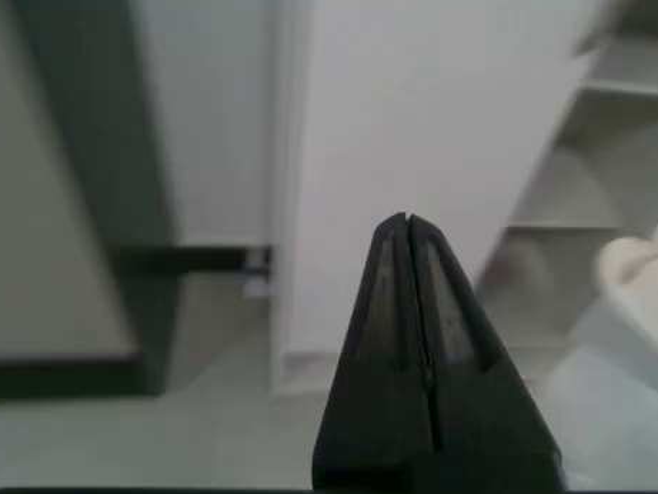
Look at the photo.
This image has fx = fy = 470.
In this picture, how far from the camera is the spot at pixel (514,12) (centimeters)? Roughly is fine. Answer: 43 cm.
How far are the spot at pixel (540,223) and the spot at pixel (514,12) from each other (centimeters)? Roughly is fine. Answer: 34 cm.
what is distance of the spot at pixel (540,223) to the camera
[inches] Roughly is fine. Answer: 27 in.
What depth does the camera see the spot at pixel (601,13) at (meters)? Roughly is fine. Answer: 0.43 m.
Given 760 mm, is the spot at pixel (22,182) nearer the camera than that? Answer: Yes.
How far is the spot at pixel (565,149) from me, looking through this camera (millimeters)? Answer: 815 mm.
